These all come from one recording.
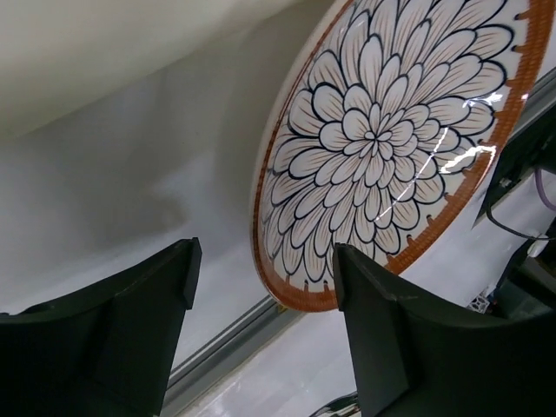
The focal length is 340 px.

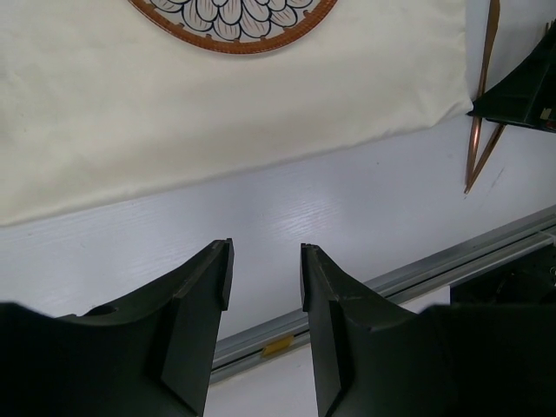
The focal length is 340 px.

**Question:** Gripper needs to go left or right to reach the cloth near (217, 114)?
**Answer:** left

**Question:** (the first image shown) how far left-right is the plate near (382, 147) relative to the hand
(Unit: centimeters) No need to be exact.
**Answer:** 7 to the right

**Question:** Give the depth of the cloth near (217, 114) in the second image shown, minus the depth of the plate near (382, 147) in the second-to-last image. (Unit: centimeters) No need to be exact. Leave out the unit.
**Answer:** 9

